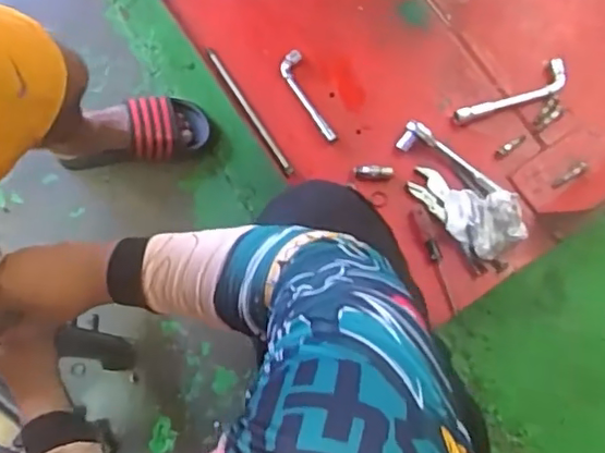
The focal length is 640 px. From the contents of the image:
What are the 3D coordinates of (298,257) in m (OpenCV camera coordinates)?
(-0.003, 0.025, 0.511)

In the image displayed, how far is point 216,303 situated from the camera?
554 mm

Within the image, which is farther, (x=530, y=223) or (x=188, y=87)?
(x=188, y=87)

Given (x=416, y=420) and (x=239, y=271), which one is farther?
(x=239, y=271)

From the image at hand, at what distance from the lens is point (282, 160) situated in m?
1.014

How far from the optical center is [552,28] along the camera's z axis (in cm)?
102.7

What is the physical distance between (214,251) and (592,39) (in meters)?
0.758

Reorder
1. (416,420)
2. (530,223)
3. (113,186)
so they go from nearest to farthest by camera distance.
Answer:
(416,420), (530,223), (113,186)

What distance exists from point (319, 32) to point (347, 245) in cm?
62.0

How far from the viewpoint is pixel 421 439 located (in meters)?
0.323

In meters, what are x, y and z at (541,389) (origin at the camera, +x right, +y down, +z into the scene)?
(0.391, 0.267, 1.055)

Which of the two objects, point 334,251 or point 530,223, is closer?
point 334,251

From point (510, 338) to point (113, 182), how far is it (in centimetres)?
74.7

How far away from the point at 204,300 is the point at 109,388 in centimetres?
60.5

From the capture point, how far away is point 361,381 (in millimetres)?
342

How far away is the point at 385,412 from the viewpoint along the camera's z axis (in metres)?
0.327

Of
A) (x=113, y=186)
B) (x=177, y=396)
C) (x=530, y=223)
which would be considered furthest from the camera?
(x=113, y=186)

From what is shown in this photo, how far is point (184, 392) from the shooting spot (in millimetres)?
1066

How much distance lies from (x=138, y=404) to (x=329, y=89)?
0.607 metres

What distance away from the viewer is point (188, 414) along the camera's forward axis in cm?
105.7

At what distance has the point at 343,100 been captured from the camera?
1016 mm

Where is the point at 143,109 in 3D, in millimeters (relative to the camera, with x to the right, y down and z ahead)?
(-279, -205, 1127)

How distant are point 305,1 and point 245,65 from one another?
151 mm
